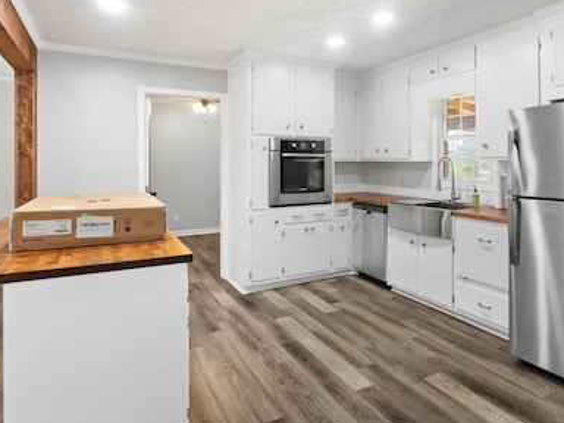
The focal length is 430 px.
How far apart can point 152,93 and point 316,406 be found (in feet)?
11.8

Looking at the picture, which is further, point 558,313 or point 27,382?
point 558,313

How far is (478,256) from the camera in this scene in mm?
3229

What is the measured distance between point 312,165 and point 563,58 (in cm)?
262

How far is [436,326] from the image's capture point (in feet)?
11.2

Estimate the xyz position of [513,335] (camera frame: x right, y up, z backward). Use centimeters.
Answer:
(153, -82, -270)

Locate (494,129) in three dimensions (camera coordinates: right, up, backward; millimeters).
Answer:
(1817, 695, -3400)

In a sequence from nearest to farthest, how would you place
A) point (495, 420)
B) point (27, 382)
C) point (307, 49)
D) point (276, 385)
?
1. point (27, 382)
2. point (495, 420)
3. point (276, 385)
4. point (307, 49)

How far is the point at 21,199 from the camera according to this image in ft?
13.8

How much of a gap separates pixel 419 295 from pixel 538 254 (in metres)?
1.57

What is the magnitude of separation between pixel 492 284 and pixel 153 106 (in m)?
6.45

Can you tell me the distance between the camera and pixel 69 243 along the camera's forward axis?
2.02m

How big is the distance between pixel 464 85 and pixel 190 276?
146 inches

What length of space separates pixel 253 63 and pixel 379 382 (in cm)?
319

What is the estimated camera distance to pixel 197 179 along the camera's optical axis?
808 centimetres

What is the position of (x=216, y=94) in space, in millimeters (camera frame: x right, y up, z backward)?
(-719, 1336, -4876)

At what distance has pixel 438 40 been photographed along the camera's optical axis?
3740 millimetres

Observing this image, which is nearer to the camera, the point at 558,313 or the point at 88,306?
the point at 88,306

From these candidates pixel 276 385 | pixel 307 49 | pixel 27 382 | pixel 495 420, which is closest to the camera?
pixel 27 382

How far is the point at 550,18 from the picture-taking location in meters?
2.79

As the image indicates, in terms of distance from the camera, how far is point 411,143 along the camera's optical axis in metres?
4.41

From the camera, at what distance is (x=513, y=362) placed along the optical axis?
2.75m

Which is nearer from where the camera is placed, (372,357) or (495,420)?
(495,420)
